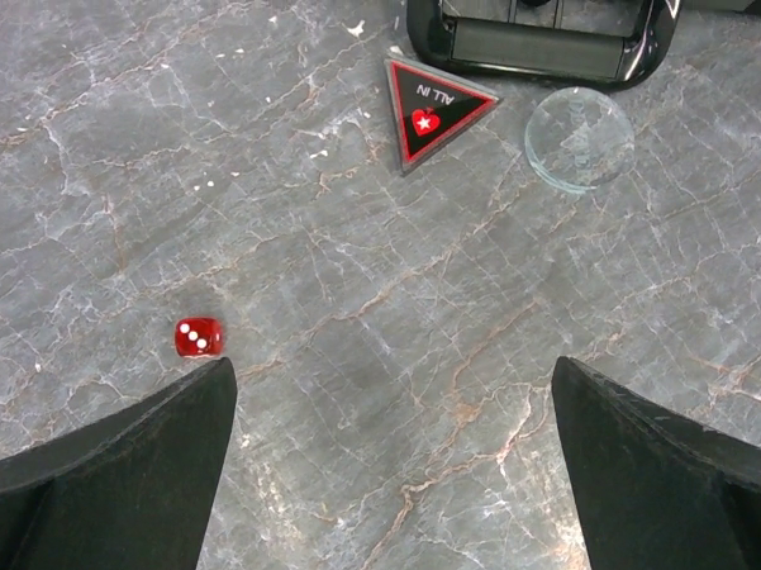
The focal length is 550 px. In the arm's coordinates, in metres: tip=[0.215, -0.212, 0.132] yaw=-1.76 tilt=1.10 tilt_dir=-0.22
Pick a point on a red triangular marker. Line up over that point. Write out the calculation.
Red triangular marker: at (438, 101)
Spot straight below the gripper: (381, 397)
Gap right in the image ≈ 0.030 m
Gap up in the image ≈ 0.153 m
Image right, in the arm's axes = (cos(yaw), sin(yaw)) = (cos(-1.76), sin(-1.76)) = (-0.188, -0.982)
Image up, in the arm's axes = (-sin(yaw), cos(yaw)) = (0.982, -0.188)
Move = gap right × image right + gap up × image up = 0.030 × (-0.188, -0.982) + 0.153 × (0.982, -0.188) = (0.145, -0.058) m
New position = tip + move = (0.215, -0.212) + (0.145, -0.058) = (0.360, -0.270) m
Distance to move = √(0.145² + (-0.058)²) = 0.156 m
Lined up before moving (within 0.02 m)? 0.156 ≥ 0.02, so no
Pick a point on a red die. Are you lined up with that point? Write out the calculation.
Red die: at (200, 342)
Spot straight below the gripper: (381, 397)
Gap right in the image ≈ -0.083 m
Gap up in the image ≈ 0.023 m
Image right, in the arm's axes = (cos(yaw), sin(yaw)) = (cos(-1.76), sin(-1.76)) = (-0.188, -0.982)
Image up, in the arm's axes = (-sin(yaw), cos(yaw)) = (0.982, -0.188)
Move = gap right × image right + gap up × image up = -0.083 × (-0.188, -0.982) + 0.023 × (0.982, -0.188) = (0.038, 0.077) m
New position = tip + move = (0.215, -0.212) + (0.038, 0.077) = (0.253, -0.135) m
Distance to move = √(0.038² + 0.077²) = 0.086 m
Lined up (within 0.02 m)? 0.086 ≥ 0.02, so no
